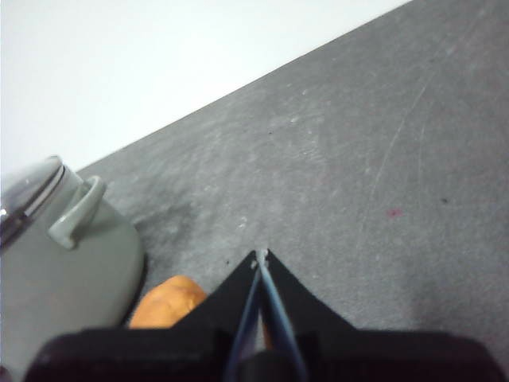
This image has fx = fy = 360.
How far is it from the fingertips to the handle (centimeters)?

22.5 cm.

